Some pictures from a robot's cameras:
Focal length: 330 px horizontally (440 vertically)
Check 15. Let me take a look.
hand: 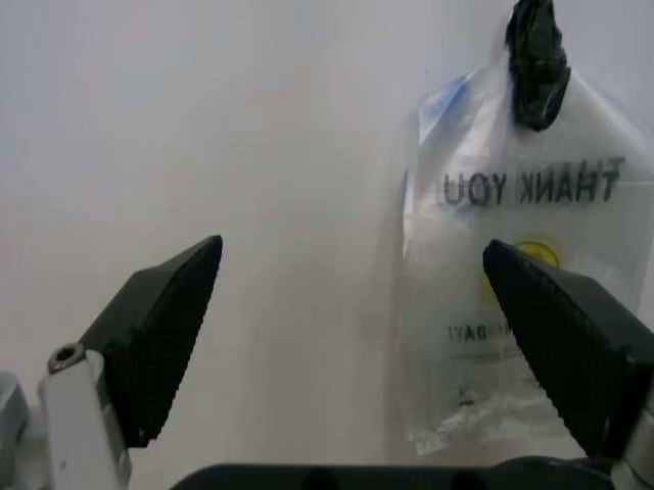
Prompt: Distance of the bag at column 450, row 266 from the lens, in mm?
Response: 421

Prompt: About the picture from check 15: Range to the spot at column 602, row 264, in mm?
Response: 456

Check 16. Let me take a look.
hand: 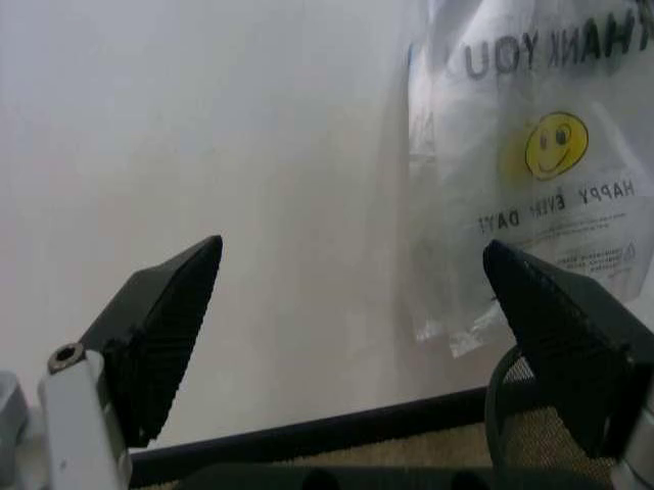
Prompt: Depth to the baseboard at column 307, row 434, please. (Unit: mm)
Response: 524

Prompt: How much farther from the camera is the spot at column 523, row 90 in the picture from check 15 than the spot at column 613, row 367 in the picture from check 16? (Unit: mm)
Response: 326

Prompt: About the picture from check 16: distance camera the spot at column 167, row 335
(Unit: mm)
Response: 88

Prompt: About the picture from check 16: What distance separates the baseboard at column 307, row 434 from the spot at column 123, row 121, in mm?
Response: 414

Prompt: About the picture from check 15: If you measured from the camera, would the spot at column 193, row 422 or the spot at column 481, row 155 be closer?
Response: spot at column 481, row 155

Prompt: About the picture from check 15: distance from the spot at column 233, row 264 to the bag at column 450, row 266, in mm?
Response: 280

